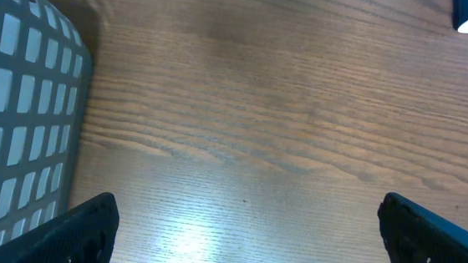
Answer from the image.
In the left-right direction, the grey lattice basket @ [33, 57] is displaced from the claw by 14.9 centimetres left.
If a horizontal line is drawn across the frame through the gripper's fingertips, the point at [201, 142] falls above it.
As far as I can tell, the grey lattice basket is 18.8 centimetres from the camera.
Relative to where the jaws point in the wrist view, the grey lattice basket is 2.5 centimetres up.
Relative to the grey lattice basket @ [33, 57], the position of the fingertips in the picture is lower.
